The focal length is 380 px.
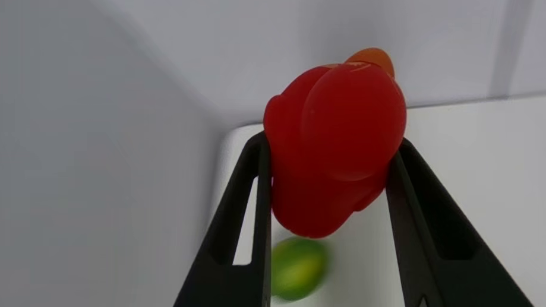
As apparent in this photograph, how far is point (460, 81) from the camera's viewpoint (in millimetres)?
449

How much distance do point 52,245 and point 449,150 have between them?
1.425ft

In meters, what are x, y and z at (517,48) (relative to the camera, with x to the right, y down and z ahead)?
(0.259, -0.111, 0.386)

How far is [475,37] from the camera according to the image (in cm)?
38.1

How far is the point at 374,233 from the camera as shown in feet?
1.478

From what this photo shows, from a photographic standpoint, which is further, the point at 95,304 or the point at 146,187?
the point at 146,187

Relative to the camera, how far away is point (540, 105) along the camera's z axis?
442 millimetres

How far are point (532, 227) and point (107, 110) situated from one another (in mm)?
466

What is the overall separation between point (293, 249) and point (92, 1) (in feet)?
1.075

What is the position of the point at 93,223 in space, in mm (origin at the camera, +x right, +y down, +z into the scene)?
(-173, 68, 384)

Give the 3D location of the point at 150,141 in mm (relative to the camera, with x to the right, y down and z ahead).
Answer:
(-144, -15, 466)

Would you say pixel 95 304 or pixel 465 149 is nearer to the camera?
pixel 95 304

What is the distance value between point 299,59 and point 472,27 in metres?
0.190

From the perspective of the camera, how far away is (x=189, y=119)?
54.0cm

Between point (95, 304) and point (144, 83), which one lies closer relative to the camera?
point (95, 304)

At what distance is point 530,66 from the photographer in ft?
1.339

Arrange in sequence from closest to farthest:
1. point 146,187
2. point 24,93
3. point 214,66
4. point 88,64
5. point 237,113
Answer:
1. point 24,93
2. point 88,64
3. point 146,187
4. point 214,66
5. point 237,113

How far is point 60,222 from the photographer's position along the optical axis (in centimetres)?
35.3

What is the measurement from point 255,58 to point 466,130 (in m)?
0.277

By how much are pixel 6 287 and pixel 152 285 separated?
0.487 feet

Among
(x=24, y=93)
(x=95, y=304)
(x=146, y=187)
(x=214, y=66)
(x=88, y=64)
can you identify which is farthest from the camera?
(x=214, y=66)

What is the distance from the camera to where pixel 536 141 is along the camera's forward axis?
425 mm

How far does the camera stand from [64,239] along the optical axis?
354mm
